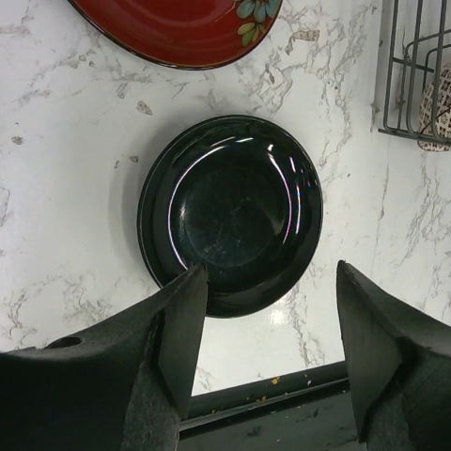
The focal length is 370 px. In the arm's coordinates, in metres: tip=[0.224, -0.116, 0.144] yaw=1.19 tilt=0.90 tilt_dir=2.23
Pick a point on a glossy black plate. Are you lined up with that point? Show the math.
Glossy black plate: pixel (230, 211)
Going straight down, the gripper lands at: (175, 233)
Gap right in the image ≈ 0.045 m
Gap up in the image ≈ 0.012 m
Image right, in the arm's axes = (cos(yaw), sin(yaw)) = (cos(1.19), sin(1.19)) = (0.372, 0.928)
Image up, in the arm's axes = (-sin(yaw), cos(yaw)) = (-0.928, 0.372)
Move = gap right * image right + gap up * image up = 0.045 * (0.372, 0.928) + 0.012 * (-0.928, 0.372) = (0.006, 0.046) m
Goal = tip + move = (0.224, -0.116) + (0.006, 0.046) = (0.230, -0.070) m
Length of the move = sqrt(0.006^2 + 0.046^2) = 0.046 m
Lined up (within 0.02 m)? 0.046 >= 0.02, so no
